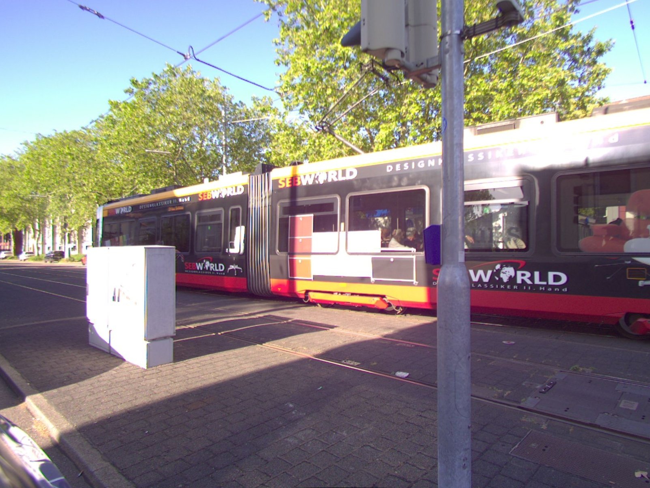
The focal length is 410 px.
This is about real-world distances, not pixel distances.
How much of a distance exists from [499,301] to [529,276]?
64 centimetres

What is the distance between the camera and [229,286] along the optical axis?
11.0m

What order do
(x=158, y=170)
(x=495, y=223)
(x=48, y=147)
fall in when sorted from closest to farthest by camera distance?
1. (x=495, y=223)
2. (x=158, y=170)
3. (x=48, y=147)

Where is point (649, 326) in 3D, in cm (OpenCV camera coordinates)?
(461, 114, 554)

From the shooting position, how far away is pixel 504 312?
6539mm

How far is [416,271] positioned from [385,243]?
83 cm

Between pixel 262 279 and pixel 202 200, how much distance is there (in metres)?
3.51

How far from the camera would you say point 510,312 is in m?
6.53

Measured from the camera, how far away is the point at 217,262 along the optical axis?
1143cm

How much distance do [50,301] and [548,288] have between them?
1243cm

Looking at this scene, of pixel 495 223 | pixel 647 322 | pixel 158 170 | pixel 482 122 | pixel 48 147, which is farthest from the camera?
pixel 48 147

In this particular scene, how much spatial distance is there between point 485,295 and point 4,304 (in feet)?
40.1

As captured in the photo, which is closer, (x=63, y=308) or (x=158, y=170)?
(x=63, y=308)

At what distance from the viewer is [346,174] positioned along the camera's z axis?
8509 mm

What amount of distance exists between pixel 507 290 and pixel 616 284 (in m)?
1.49

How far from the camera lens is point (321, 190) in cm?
900

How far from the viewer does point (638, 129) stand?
5.48 metres

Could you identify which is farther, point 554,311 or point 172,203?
point 172,203

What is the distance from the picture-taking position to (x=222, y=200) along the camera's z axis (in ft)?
37.6

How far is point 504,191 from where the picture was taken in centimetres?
852

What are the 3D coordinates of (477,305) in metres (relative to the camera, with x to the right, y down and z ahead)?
(2.61, 1.02, 6.81)

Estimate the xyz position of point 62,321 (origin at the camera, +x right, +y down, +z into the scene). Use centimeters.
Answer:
(-514, 148, 822)

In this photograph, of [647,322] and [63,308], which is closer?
[647,322]
